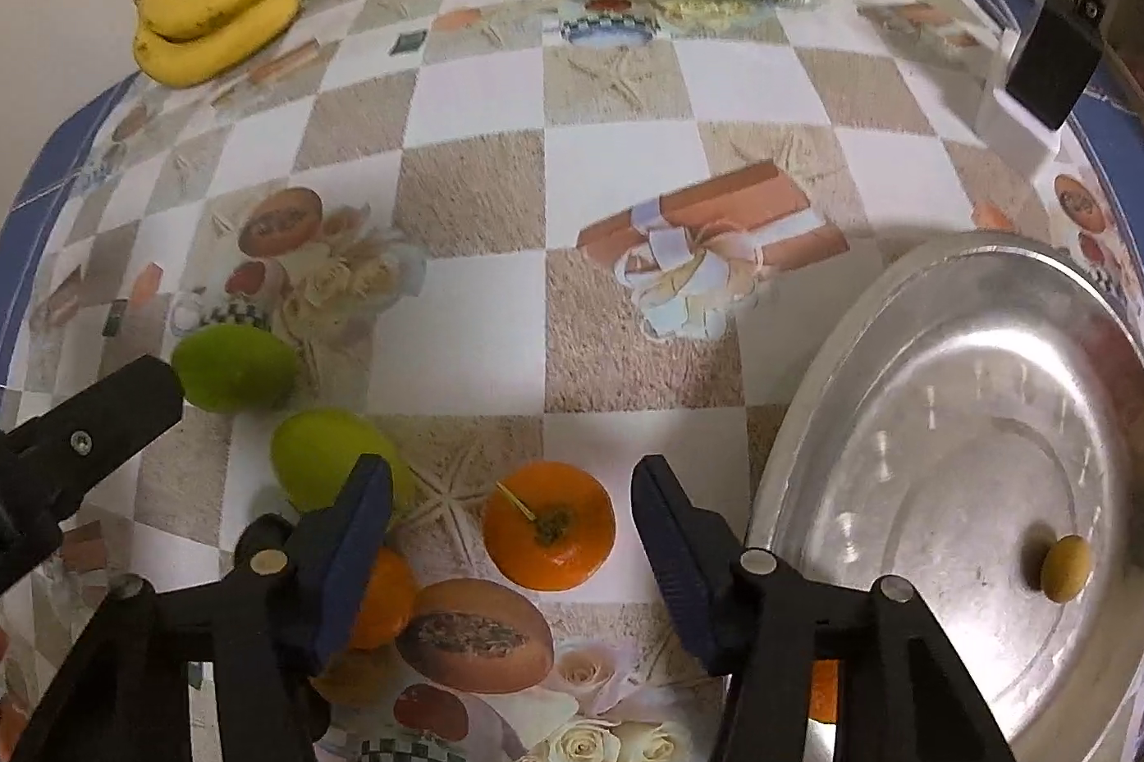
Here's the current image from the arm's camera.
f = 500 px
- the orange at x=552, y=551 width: 3.5 cm
